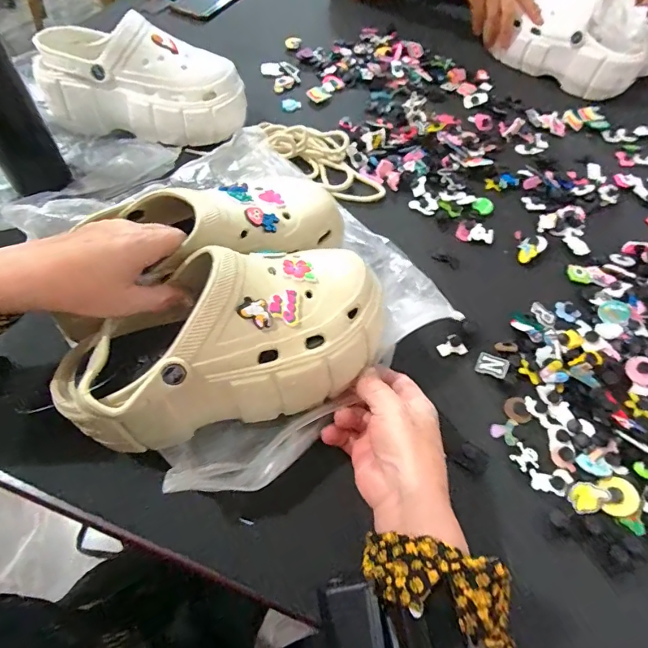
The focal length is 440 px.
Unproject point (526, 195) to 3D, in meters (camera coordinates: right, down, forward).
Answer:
(0.250, -0.159, 0.546)

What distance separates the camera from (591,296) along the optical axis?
0.464m

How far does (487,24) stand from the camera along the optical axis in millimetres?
696

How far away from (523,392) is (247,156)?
1.334 ft

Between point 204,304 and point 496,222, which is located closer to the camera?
point 204,304

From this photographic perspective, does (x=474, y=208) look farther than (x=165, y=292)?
Yes

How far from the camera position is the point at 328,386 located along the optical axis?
0.347 metres

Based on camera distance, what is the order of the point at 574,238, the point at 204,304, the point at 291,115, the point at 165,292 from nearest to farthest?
the point at 204,304 → the point at 165,292 → the point at 574,238 → the point at 291,115

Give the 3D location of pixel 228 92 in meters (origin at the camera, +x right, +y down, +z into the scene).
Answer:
(-0.115, -0.279, 0.531)

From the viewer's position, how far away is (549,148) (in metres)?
0.608

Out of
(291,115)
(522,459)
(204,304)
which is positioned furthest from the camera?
(291,115)

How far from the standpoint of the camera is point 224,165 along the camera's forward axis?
52.3cm

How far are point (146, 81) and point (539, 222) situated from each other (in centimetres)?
49.3

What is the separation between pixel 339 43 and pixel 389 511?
718mm

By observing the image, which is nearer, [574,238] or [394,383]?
[394,383]

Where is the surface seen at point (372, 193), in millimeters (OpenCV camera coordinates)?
(61, -163, 549)

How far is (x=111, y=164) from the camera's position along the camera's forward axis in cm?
54.2

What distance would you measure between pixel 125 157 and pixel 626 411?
613 millimetres

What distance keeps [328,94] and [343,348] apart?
1.558 feet

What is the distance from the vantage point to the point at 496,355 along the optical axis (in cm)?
42.1

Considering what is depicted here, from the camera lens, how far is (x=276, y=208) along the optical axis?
393mm

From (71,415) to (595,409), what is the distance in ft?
1.396

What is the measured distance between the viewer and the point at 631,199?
55.9 centimetres
